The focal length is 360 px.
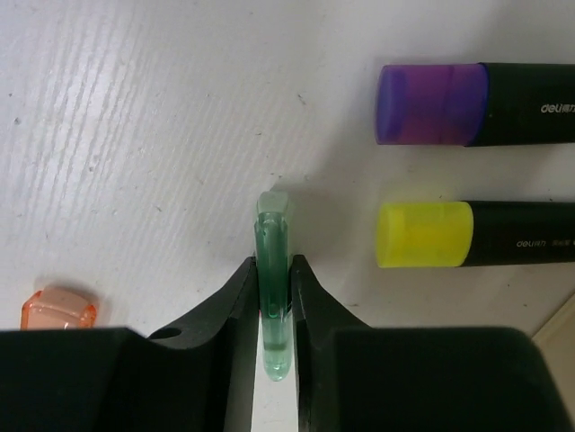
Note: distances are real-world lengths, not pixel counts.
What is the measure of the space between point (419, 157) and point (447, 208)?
0.022m

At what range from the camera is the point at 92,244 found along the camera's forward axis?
0.146m

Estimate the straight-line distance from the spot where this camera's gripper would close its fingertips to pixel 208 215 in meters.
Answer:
0.035

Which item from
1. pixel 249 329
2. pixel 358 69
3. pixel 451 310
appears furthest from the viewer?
pixel 451 310

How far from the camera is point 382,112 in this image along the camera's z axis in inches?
4.71

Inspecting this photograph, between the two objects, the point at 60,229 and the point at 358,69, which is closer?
the point at 358,69

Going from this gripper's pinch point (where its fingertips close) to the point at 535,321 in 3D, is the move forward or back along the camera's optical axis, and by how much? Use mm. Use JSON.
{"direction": "forward", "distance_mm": 19}

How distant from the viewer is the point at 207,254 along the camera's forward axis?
0.149 meters

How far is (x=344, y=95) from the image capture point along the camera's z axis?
0.125 m

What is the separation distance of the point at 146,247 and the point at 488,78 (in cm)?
13.9

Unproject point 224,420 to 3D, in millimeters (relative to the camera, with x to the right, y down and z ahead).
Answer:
(-13, 39, 69)

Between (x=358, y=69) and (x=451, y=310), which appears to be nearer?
(x=358, y=69)

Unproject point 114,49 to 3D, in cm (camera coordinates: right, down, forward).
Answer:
(-5.8, -5.6, 11.7)

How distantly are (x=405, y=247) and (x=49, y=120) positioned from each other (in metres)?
0.137

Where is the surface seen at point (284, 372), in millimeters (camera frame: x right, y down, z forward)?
(-2, 69, 159)

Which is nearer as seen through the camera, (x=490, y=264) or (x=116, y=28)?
(x=116, y=28)

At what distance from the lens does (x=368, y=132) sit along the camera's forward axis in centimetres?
13.1

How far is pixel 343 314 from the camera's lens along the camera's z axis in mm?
86

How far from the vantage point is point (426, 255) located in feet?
0.438

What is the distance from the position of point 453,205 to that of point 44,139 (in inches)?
6.02

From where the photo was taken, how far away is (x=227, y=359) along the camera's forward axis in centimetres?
6.8

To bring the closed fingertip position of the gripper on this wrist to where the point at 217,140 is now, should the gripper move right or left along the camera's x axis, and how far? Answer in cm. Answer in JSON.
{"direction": "left", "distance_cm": 2.1}

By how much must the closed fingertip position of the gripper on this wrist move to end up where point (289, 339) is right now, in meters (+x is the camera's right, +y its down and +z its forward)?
(0.005, 0.032, 0.001)

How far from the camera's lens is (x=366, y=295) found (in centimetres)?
15.9

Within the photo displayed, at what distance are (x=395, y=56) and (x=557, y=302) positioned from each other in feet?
0.450

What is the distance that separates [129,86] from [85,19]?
0.92 inches

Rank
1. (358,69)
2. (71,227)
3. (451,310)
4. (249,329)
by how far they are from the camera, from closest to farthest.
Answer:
(249,329) → (358,69) → (71,227) → (451,310)
